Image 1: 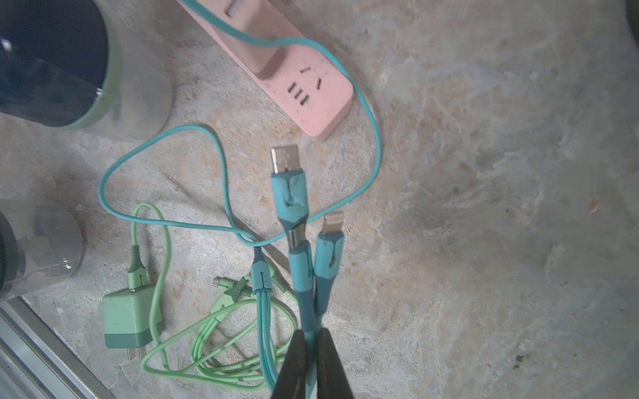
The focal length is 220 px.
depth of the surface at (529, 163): 16.5 centimeters
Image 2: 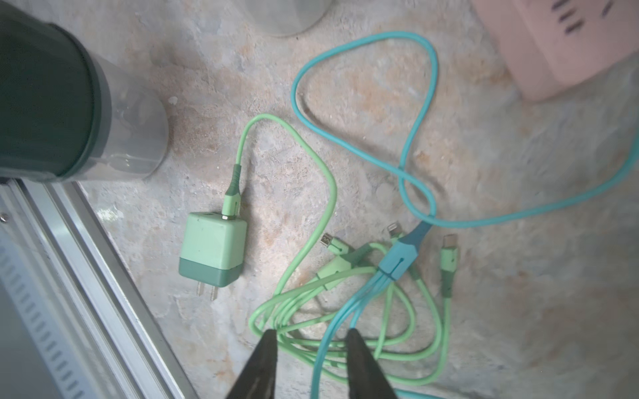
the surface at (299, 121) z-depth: 17.1 centimeters
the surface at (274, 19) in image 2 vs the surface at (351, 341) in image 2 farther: The surface at (274, 19) in image 2
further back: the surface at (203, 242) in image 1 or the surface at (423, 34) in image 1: The surface at (203, 242) in image 1
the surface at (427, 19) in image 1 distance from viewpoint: 17.2 centimeters
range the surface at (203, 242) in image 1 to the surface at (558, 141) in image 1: 29.5 centimeters
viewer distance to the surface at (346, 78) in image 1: 15.9 centimeters
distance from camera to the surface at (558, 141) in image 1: 16.1 centimeters
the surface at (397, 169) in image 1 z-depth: 18.1 centimeters
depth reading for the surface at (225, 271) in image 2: 16.3 centimeters
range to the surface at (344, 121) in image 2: 16.4 centimeters
